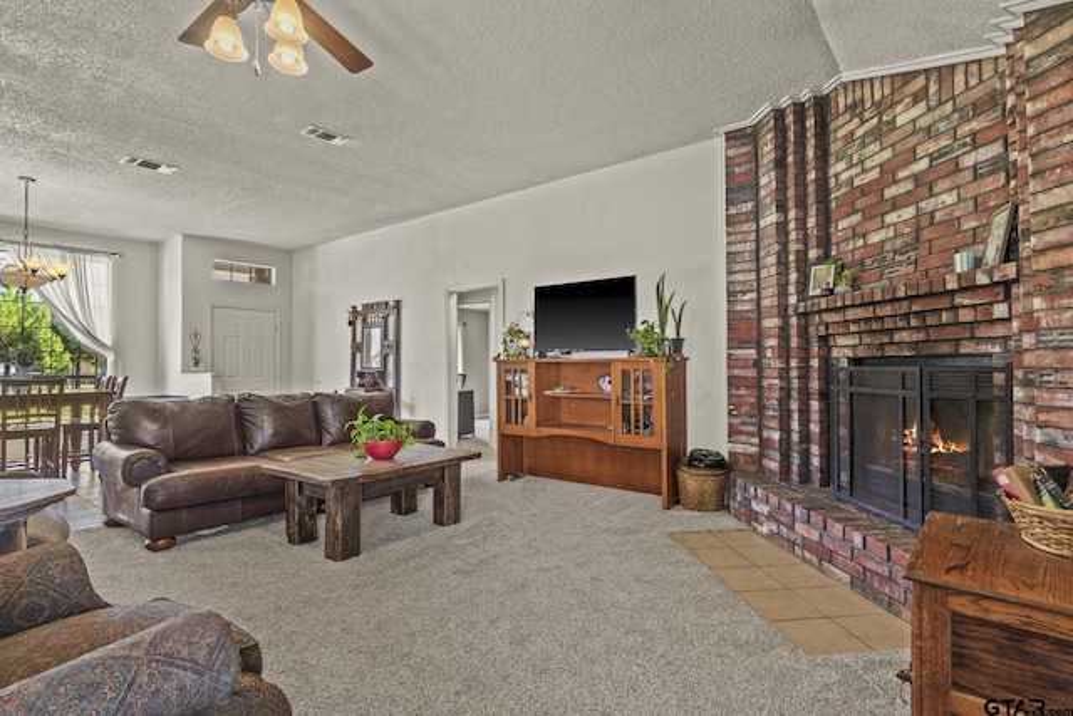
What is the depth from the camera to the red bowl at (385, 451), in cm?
335.7
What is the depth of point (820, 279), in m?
3.362
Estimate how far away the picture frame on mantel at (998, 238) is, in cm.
229.5
